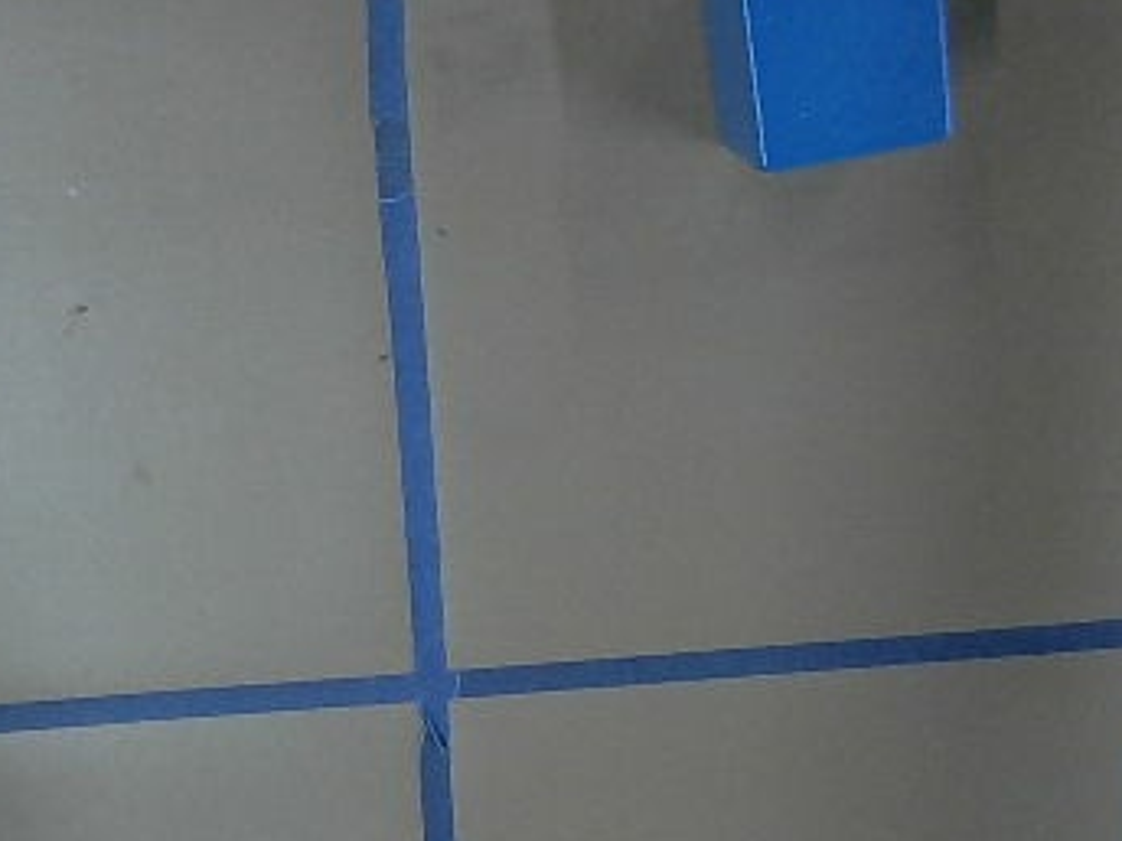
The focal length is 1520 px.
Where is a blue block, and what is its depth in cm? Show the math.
Position in the image: (830, 34)
Edge pixels: (711, 70), (944, 37)
Size in the image = √((944 - 711)² + (70 - 37)²) = 235 px
True size ≈ 5.9 cm
Depth = focal length × true size / size in the image = 1520 × 5.9 / 235 = 38.2 cm
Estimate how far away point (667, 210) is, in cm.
42.9
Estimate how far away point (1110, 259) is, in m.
0.438
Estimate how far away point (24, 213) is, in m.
0.423
